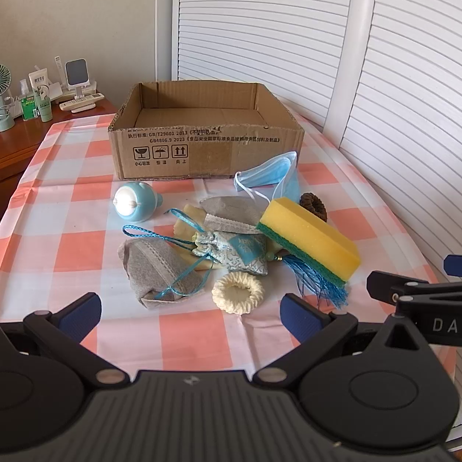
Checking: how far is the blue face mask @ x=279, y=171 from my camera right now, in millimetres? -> approx. 339mm
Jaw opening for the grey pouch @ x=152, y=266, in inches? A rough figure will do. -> approx. 2in
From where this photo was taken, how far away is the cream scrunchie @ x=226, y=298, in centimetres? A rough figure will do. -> approx. 23cm
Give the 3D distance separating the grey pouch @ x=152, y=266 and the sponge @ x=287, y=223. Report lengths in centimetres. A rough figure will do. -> approx. 13cm
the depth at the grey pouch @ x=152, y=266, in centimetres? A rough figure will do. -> approx. 24cm
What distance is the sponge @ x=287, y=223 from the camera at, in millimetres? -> approx. 231mm
